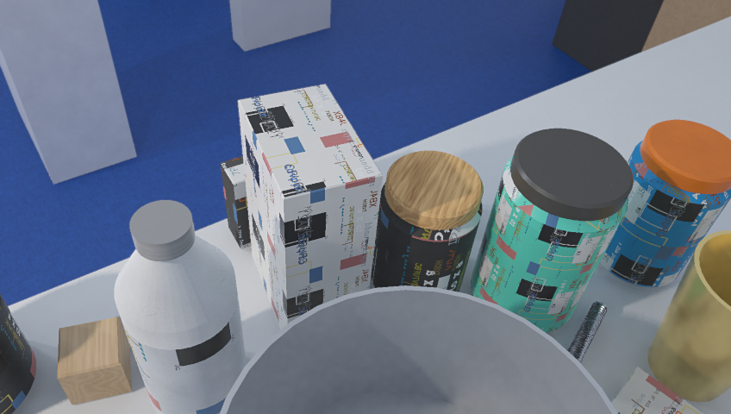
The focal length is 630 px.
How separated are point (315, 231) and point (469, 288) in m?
0.181

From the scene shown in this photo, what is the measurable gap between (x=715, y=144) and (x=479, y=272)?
7.64 inches

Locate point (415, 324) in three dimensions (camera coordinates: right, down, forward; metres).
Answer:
(0.030, 0.071, 0.379)

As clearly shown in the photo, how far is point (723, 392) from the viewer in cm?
44.2

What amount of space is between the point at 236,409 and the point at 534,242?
0.211m

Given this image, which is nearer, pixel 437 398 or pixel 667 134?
pixel 437 398

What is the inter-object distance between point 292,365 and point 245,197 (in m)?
0.162

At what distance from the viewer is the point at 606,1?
204.6 cm

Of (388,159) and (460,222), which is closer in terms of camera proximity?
(460,222)

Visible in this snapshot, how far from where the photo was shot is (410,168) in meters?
0.437

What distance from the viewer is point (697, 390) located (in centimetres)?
43.6

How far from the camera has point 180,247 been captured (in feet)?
1.024

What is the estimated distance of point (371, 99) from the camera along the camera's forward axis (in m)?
1.997

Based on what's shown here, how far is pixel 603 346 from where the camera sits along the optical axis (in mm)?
476

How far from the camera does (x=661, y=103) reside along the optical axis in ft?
2.309

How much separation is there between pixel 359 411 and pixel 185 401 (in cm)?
11.3

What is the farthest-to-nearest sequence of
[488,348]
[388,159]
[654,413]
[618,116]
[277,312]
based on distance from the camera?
[618,116] → [388,159] → [277,312] → [654,413] → [488,348]

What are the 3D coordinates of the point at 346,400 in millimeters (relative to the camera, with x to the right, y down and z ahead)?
(-13, 130, 426)

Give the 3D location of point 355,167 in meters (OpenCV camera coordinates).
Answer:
(-0.006, -0.023, 0.365)

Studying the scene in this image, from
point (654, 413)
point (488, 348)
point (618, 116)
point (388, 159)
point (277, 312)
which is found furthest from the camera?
point (618, 116)

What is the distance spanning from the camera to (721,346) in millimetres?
393

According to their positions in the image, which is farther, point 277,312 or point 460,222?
point 277,312

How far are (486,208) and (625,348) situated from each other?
6.52 inches
